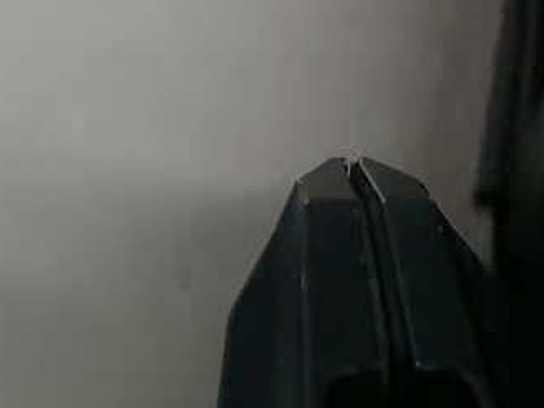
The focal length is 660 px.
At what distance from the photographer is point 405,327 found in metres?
0.06

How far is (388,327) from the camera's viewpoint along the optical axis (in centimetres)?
6.2

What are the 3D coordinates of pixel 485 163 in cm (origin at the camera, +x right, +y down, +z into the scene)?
(2.8, -0.5, 8.5)

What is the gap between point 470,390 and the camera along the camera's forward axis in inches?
2.31

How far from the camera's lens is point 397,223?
0.07 metres

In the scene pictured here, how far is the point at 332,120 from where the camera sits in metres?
0.12

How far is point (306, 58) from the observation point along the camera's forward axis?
0.407 feet

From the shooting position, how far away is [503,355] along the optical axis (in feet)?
0.20

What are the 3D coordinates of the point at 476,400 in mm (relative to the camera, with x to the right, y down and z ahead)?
(18, 17, 58)

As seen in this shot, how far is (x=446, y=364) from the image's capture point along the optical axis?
59 millimetres

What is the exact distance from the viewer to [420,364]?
59 millimetres

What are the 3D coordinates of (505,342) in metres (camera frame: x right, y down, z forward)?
(0.022, 0.013, 0.063)
